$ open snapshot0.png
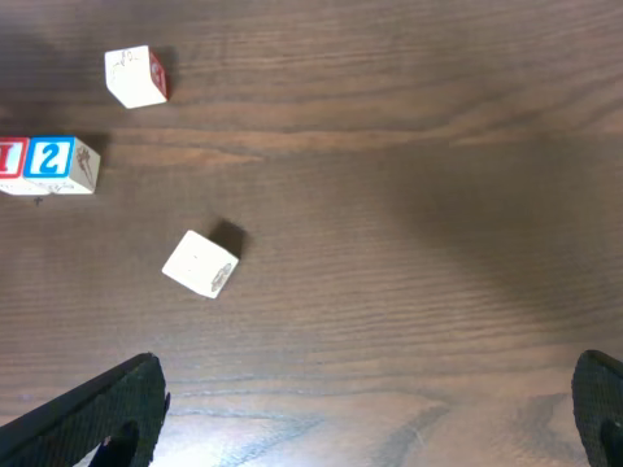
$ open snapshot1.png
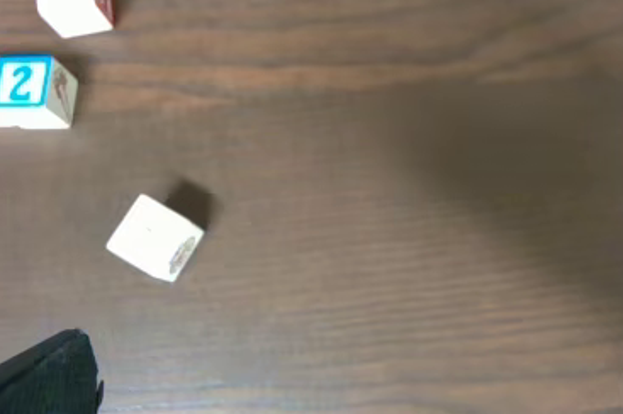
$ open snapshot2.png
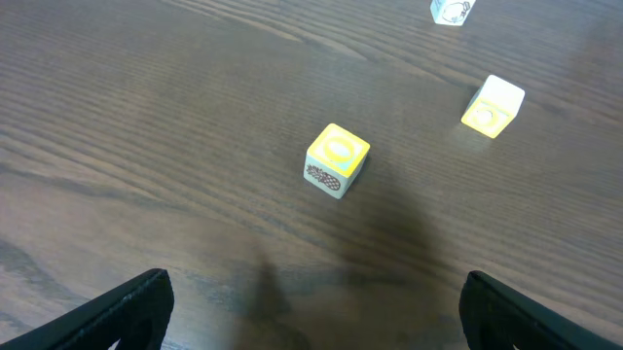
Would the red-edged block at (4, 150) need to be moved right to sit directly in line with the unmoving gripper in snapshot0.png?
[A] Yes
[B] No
A

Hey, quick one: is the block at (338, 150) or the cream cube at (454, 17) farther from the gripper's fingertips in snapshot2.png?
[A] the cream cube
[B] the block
A

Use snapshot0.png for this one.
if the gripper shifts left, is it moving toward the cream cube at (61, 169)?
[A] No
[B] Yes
B

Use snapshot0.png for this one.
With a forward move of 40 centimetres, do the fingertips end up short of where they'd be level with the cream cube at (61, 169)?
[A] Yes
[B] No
B

